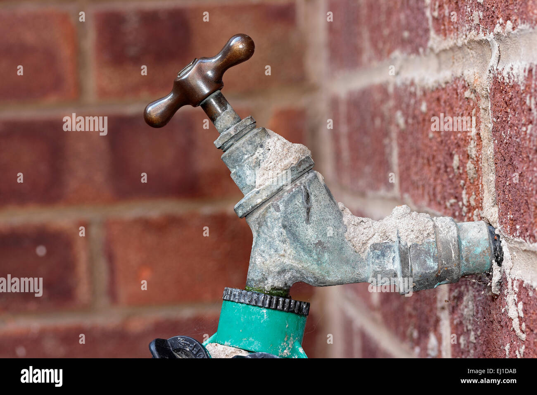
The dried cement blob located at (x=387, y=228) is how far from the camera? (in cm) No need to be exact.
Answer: The depth is 38 cm.
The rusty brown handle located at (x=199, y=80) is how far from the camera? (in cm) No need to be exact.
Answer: The depth is 37 cm.
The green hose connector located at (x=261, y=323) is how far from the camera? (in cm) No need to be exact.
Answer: The depth is 37 cm.
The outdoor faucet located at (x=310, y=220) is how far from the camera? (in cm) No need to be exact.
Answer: The depth is 37 cm.
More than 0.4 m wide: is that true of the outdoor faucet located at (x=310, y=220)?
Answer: No.
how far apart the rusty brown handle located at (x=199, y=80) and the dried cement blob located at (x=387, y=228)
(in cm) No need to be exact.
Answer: Best guess: 11 cm.
